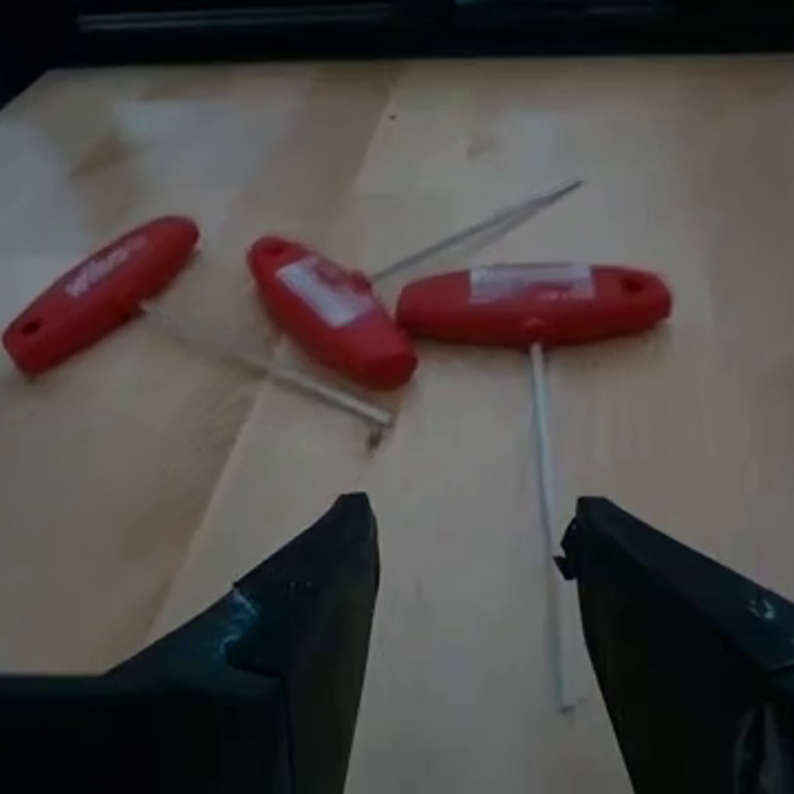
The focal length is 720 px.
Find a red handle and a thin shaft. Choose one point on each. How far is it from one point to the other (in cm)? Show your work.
Red handle: pixel (89, 301), depth: about 22.6 cm
Thin shaft: pixel (512, 217), depth: about 25.6 cm
Offset in the image plane: about 14.3 cm
Depth offset = 25.6 - 22.6 = 3.0 cm
Distance = sqrt(offset in the image plane^2 + depth offset^2) = sqrt(14.3^2 + 3.0^2) = 14.6 cm
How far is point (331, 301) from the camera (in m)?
0.211
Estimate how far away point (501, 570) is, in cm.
16.3
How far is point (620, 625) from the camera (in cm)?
8.6
